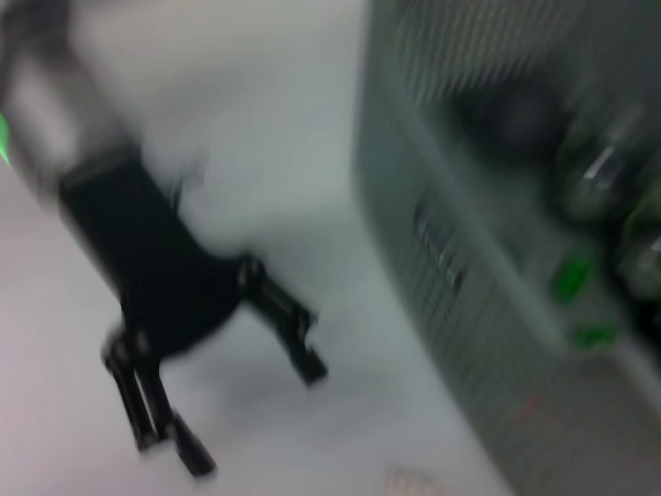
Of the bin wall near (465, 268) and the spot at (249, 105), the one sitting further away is the spot at (249, 105).
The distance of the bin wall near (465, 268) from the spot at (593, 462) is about 112 mm.
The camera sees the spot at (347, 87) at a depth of 555 mm.
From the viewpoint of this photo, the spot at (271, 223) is 485 mm away.
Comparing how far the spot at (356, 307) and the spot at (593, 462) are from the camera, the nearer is the spot at (593, 462).
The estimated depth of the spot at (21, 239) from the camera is 471 mm.
